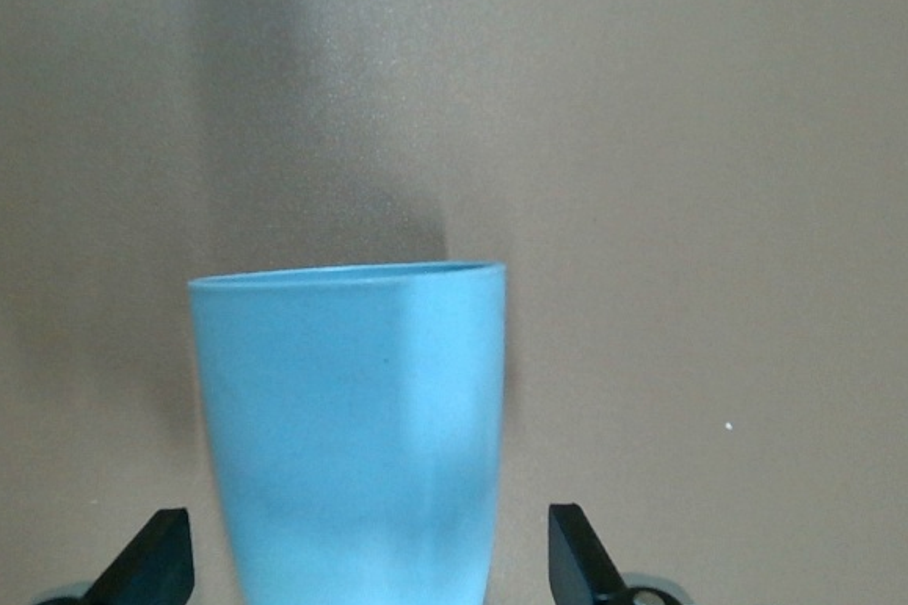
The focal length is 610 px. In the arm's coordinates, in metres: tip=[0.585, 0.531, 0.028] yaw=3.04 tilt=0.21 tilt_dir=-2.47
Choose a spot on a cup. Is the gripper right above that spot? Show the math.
Cup: at (350, 381)
Spot straight below the gripper: (371, 519)
Gap right in the image ≈ -0.007 m
Gap up in the image ≈ 0.042 m
Image right, in the arm's axes = (cos(yaw), sin(yaw)) = (cos(3.04), sin(3.04)) = (-0.995, 0.101)
Image up, in the arm's axes = (-sin(yaw), cos(yaw)) = (-0.101, -0.995)
Move = gap right × image right + gap up × image up = -0.007 × (-0.995, 0.101) + 0.042 × (-0.101, -0.995) = (0.003, -0.042) m
New position = tip + move = (0.585, 0.531) + (0.003, -0.042) = (0.588, 0.489) m
Length of the move = √(0.003² + (-0.042)²) = 0.042 m
Lined up (within 0.02 m)? 0.042 ≥ 0.02, so no
